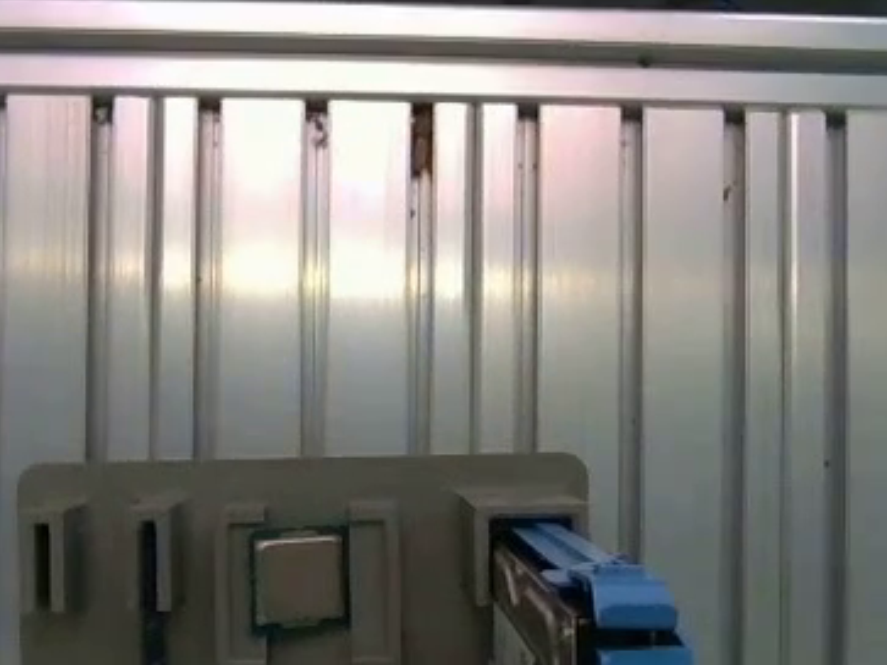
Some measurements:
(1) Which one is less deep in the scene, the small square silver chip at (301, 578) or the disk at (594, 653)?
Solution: disk
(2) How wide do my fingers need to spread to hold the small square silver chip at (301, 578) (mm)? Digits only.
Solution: 31
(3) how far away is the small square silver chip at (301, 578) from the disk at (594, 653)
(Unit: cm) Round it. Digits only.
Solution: 16
